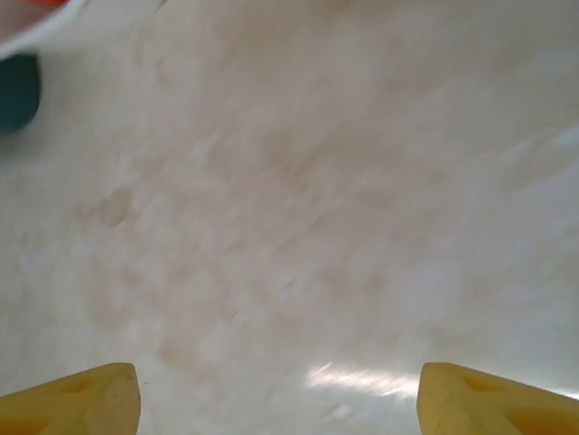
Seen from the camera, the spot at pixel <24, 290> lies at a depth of 43 cm.
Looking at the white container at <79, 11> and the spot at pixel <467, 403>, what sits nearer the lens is the spot at pixel <467, 403>.
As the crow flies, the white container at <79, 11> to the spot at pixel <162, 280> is 18 cm.
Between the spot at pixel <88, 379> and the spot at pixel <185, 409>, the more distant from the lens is the spot at pixel <185, 409>.
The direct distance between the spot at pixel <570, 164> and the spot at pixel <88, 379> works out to 18 cm.
